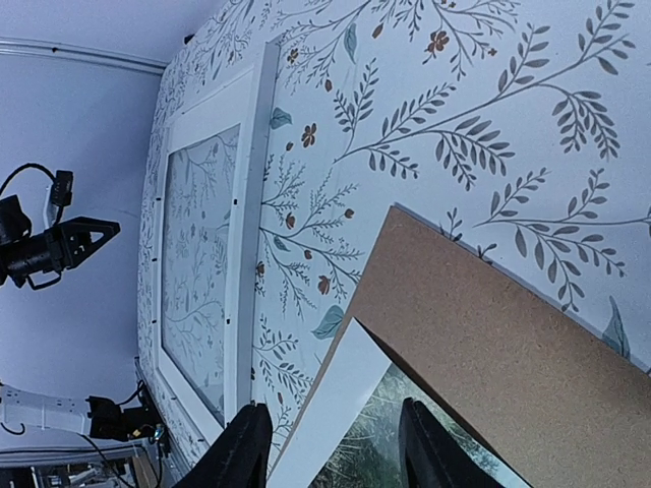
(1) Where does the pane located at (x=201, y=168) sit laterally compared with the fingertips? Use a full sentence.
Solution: Measured sideways from the fingers, the position of the pane located at (x=201, y=168) is 0.149 m to the left.
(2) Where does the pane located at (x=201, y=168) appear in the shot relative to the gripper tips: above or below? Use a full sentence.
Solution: The pane located at (x=201, y=168) appears above the gripper tips in the shot.
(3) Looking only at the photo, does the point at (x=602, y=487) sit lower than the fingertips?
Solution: Yes.
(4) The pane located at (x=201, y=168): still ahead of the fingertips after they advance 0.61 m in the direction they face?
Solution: no
